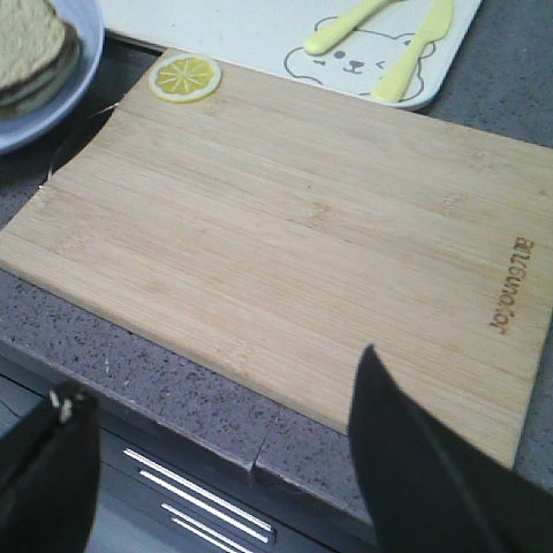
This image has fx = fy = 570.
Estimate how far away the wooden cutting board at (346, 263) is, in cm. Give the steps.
Real size ≈ 32.5 cm
Opposite edges: (46, 184), (549, 317)
Size in the image = √((549 − 46)² + (317 − 184)²) = 520 px
Distance = focal length × real size ÷ size in the image = 570 × 32.5 ÷ 520 = 35.6 cm
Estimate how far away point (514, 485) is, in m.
0.07
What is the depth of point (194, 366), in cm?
33.1
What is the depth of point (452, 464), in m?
0.08
